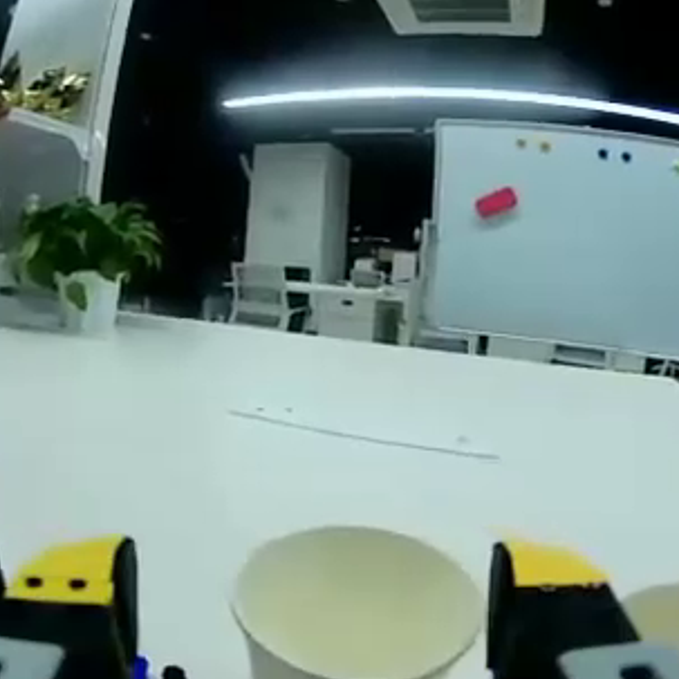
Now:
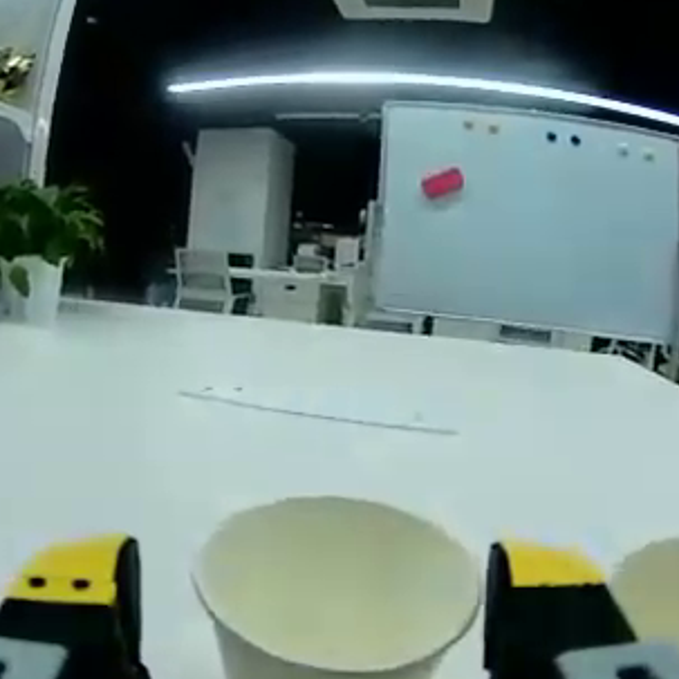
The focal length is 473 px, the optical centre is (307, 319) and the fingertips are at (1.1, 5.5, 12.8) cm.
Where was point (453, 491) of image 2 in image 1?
[491, 519]
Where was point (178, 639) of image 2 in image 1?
[215, 650]
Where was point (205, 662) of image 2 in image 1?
[237, 671]
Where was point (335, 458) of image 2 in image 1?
[378, 482]
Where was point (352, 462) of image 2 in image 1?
[395, 487]
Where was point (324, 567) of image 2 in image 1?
[347, 592]
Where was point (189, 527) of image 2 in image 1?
[234, 546]
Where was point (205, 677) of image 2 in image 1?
out of view
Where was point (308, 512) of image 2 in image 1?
[340, 540]
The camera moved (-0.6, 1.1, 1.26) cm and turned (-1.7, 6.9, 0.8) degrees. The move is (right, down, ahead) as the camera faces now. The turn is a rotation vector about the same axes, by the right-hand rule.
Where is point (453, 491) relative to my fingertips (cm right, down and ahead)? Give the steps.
Same point in image 1: (491, 519)
Lens distortion: too large to triangulate
Depth ≈ 31.3 cm
Right of the camera ≈ 10.5 cm
Down from the camera ≈ 12.4 cm
From the fingertips = (right, down, depth) - fingertips = (10.5, 12.4, 31.3) - (1.1, 5.5, 12.8) = (9.4, 6.9, 18.5) cm
Between the fingers? no
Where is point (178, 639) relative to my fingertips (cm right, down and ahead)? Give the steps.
Same point in image 1: (215, 650)
Lens distortion: too large to triangulate
Depth ≈ 16.0 cm
Right of the camera ≈ -5.4 cm
Down from the camera ≈ 13.5 cm
From the fingertips = (right, down, depth) - fingertips = (-5.4, 13.5, 16.0) - (1.1, 5.5, 12.8) = (-6.5, 8.0, 3.2) cm
Between the fingers? no
